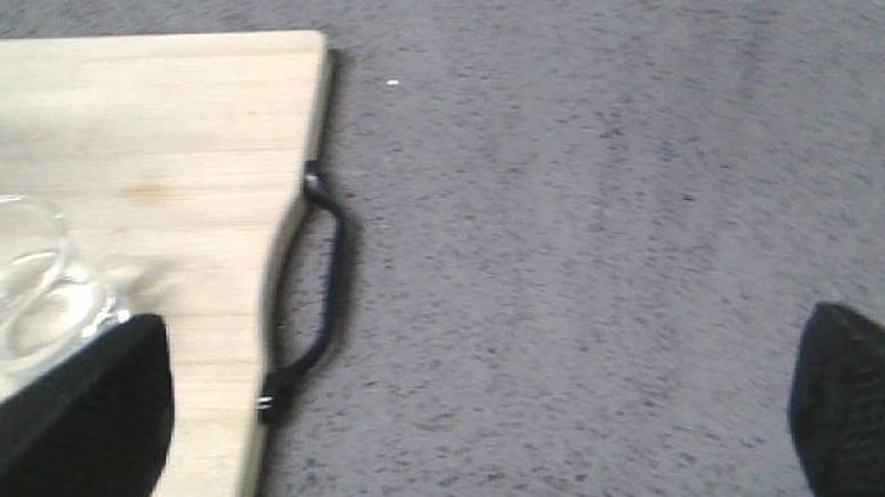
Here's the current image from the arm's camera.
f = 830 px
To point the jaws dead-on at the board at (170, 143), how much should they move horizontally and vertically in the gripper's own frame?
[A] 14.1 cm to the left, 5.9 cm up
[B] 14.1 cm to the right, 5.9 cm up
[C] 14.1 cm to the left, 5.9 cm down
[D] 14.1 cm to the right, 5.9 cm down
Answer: [C]
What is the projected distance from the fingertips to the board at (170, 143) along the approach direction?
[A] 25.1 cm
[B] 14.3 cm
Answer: [A]
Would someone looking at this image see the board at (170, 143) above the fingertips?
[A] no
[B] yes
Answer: [B]
